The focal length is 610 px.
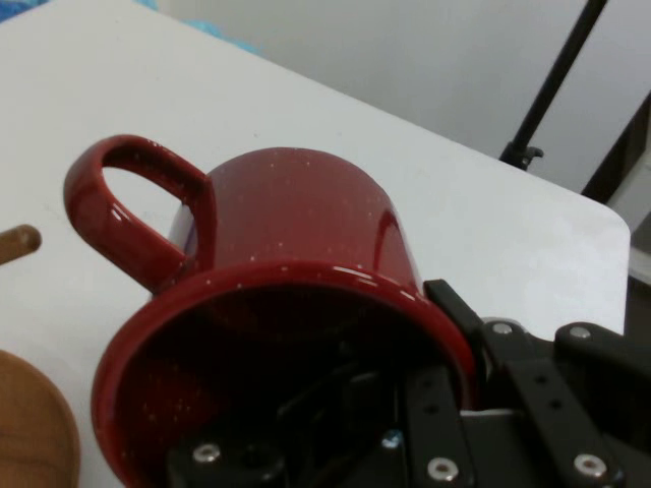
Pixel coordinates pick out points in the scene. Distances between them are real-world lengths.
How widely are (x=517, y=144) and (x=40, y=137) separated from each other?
1.716 feet

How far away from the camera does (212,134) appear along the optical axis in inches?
19.89

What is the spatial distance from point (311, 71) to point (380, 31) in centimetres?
13.8

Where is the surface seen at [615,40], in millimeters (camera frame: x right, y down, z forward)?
(400, -282, 859)

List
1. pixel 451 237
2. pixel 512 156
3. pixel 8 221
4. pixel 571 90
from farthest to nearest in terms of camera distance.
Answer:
pixel 571 90 > pixel 512 156 > pixel 451 237 > pixel 8 221

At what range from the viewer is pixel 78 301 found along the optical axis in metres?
0.359

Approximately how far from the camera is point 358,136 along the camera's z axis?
1.819 feet

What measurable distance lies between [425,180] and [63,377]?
326mm

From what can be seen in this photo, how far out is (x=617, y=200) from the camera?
1.013 meters

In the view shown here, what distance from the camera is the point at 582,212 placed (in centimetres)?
54.0

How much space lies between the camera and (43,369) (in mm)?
322

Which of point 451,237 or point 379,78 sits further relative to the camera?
point 379,78

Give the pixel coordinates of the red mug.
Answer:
(305, 219)

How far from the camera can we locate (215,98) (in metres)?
0.545

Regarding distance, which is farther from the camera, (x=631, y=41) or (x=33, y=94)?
(x=631, y=41)

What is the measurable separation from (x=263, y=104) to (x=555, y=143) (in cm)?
59.1

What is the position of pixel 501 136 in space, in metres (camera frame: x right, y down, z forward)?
(0.281, -0.171, 0.990)

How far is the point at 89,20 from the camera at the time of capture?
0.587 metres
